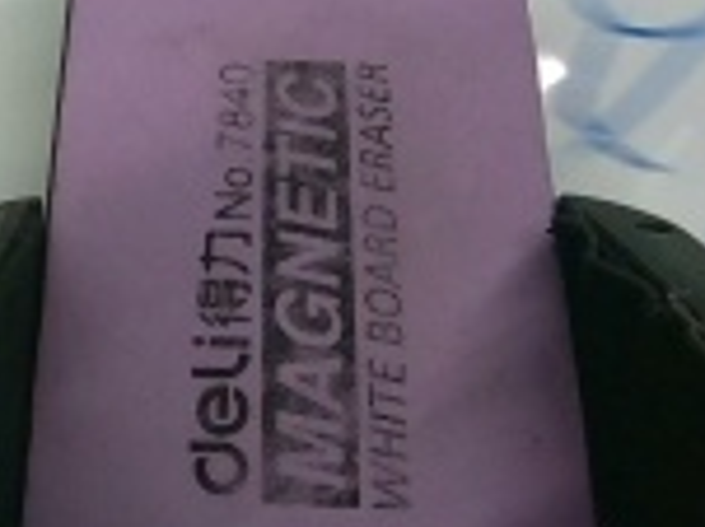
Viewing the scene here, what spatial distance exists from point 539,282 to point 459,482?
0.019 metres

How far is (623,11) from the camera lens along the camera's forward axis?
15.1 centimetres

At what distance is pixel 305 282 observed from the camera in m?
0.088

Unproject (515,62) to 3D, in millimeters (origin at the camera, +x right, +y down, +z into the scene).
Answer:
(15, -19, 99)

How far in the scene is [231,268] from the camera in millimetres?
87

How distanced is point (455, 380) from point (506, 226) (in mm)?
15

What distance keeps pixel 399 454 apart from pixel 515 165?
0.029 metres

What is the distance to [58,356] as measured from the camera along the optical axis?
0.272 feet

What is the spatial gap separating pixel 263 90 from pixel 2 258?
30 millimetres

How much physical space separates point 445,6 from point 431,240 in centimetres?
2.5

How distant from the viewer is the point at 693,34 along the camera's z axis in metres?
0.151

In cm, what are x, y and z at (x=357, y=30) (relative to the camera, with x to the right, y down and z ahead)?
(0.0, -2.3, 9.8)

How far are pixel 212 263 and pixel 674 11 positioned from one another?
9.4 cm

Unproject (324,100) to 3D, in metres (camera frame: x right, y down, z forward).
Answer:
(-0.003, -0.015, 0.095)

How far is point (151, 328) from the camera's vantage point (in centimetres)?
8.5

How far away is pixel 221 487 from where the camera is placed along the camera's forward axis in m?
0.081

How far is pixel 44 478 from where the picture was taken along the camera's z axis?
79 millimetres

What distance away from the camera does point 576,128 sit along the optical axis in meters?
0.142
